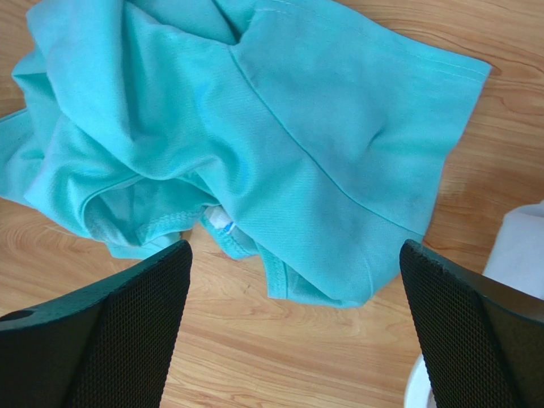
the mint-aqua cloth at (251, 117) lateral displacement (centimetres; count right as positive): -3.1
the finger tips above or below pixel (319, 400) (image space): above
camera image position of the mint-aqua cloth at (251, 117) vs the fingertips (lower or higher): higher
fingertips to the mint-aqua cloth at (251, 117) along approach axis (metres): 0.114
